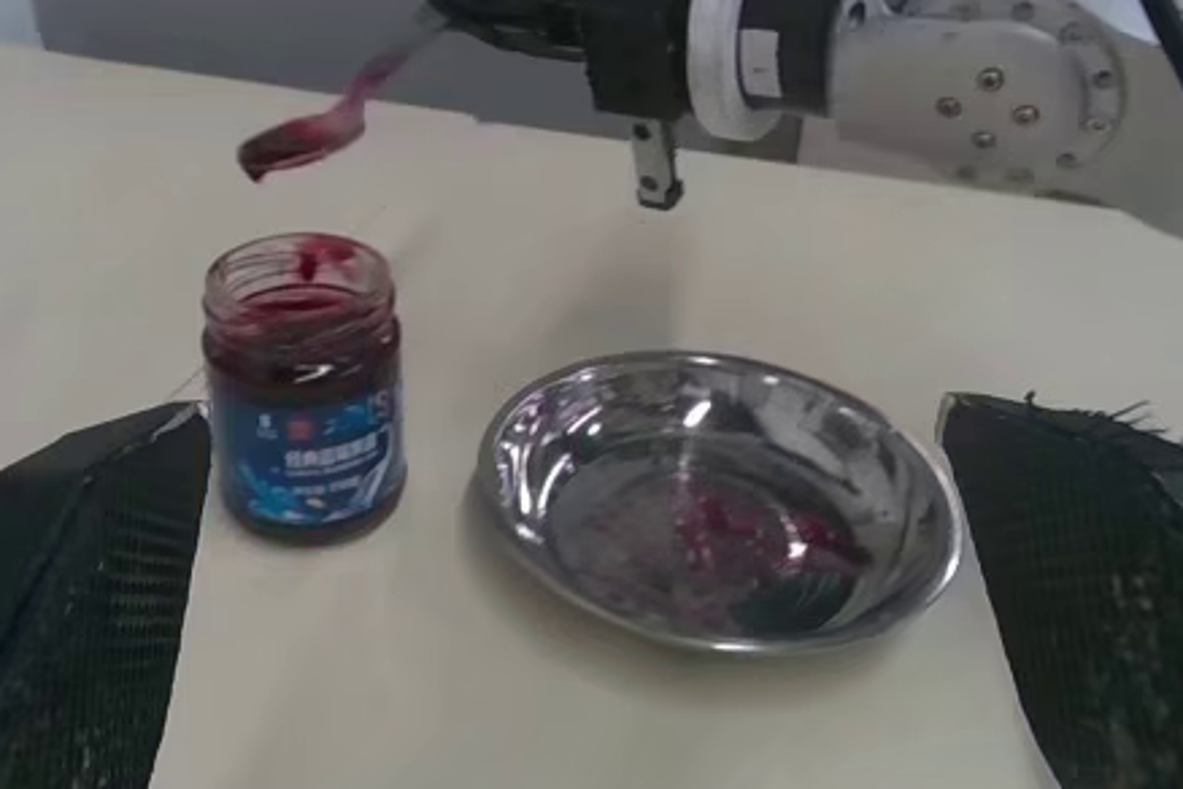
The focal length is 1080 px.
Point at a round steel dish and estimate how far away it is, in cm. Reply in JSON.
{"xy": [706, 498], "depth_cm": 34.0}
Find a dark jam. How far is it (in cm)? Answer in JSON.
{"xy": [298, 341], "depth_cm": 28.4}
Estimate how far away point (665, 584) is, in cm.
30.8
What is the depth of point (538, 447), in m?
0.34
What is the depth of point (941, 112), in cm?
25.2
